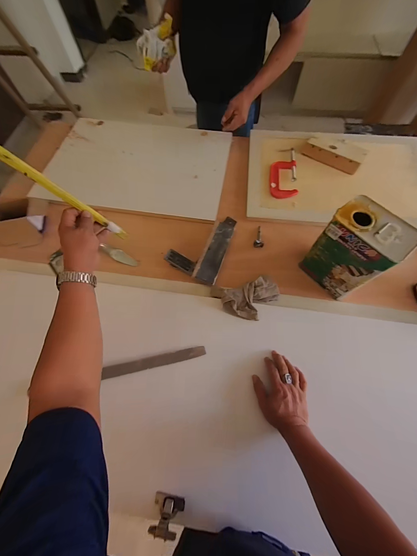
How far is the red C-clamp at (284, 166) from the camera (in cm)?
80.0
